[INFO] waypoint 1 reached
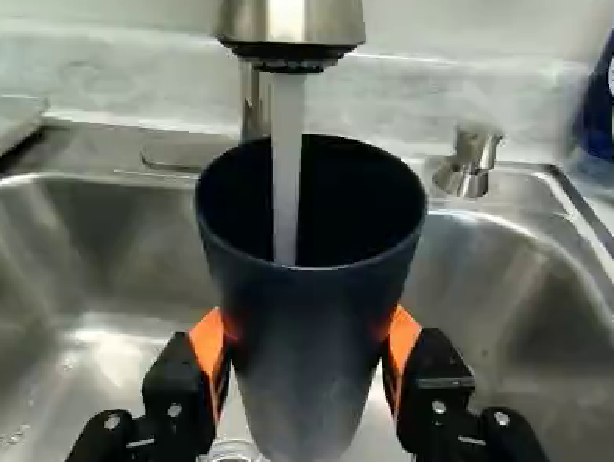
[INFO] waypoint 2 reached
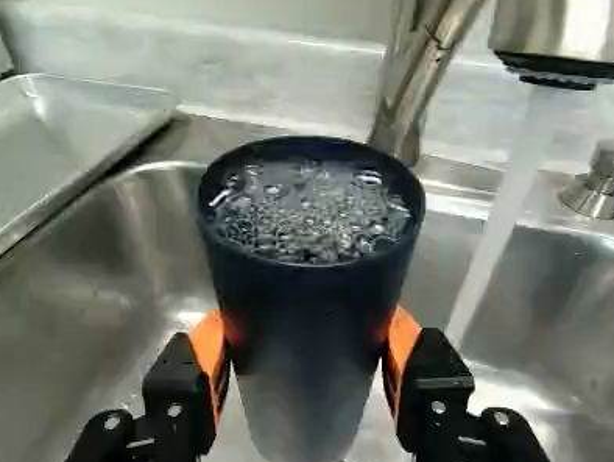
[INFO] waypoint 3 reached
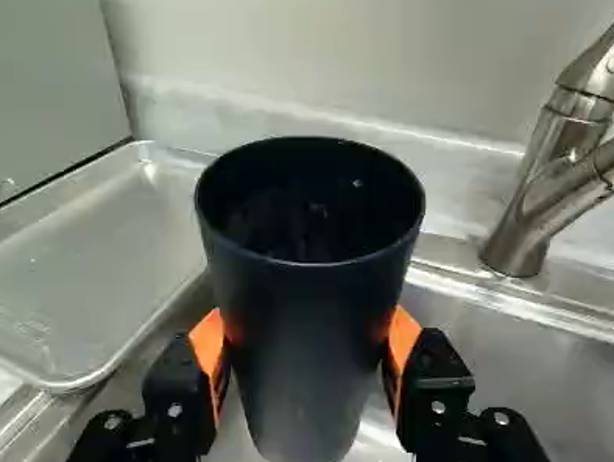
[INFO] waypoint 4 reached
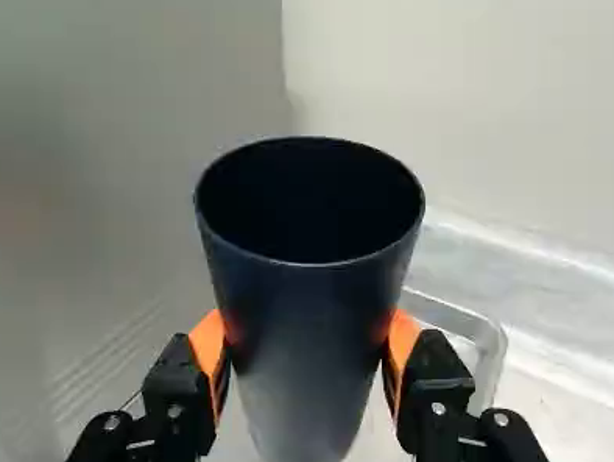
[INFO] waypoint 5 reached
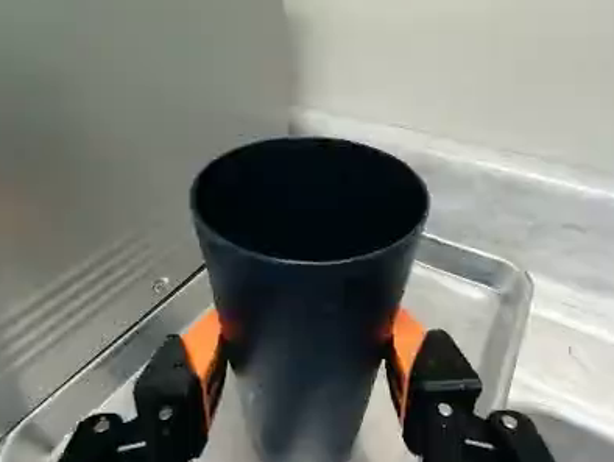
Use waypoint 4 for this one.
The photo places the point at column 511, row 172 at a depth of 32.9 centimeters.
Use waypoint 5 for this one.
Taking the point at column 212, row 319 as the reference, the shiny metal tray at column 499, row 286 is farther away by 14.2 centimeters.
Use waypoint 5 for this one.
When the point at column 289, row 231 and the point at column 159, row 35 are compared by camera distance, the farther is the point at column 159, row 35.
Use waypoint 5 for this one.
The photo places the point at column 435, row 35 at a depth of 30.6 centimeters.
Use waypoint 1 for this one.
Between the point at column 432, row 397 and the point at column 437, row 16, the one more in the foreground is the point at column 432, row 397.
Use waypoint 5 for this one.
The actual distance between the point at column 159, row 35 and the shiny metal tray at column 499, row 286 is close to 30.6 centimeters.
